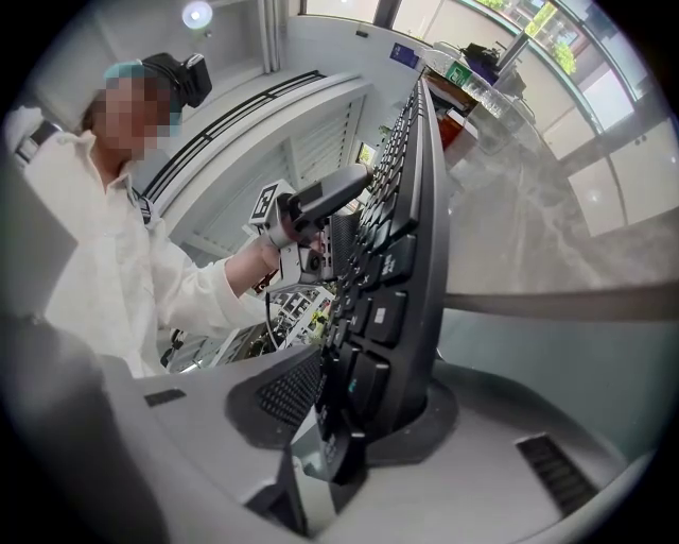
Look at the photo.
Does the spot at (x=207, y=166) lie farther from the camera than the spot at (x=310, y=176)? True or false?
False
Does the spot at (x=253, y=138) lie farther from the camera than the spot at (x=301, y=155)? True or false?
False
Does the spot at (x=256, y=152) lie farther from the camera than the spot at (x=380, y=131)? True or false?
False
